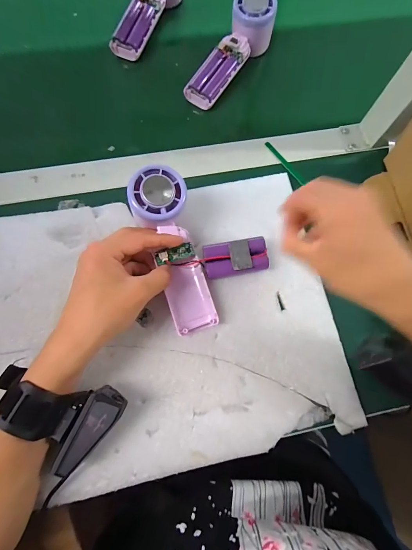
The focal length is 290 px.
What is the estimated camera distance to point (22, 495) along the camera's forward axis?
0.224 meters

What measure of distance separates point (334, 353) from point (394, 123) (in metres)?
0.272

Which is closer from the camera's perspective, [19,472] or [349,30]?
[19,472]

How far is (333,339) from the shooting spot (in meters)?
0.303

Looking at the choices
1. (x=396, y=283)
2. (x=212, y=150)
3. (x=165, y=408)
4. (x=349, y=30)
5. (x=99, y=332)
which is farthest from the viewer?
(x=349, y=30)

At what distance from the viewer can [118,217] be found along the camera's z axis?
1.071 feet

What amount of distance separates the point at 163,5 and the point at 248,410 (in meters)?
0.541

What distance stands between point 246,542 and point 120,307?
0.215 metres

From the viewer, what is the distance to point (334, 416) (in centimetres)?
28.9

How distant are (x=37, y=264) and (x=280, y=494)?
355 millimetres

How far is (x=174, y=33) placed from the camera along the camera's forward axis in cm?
45.1

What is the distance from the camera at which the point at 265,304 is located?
31.2 centimetres

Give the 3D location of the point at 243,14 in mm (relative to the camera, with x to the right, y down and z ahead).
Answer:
(49, -338, 379)

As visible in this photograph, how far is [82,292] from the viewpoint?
241 millimetres

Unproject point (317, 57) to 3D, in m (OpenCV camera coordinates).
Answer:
(0.207, -0.404, 0.543)

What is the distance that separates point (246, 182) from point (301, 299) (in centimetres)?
15.4

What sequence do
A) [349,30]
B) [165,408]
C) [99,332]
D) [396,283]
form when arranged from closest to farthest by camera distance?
[396,283]
[99,332]
[165,408]
[349,30]

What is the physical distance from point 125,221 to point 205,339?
0.513ft

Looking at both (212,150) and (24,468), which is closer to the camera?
(24,468)

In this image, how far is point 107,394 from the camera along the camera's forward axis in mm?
250

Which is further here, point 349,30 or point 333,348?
point 349,30

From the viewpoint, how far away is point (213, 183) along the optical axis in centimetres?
35.3

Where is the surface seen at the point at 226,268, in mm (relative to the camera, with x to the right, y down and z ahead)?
(22, -6, 305)
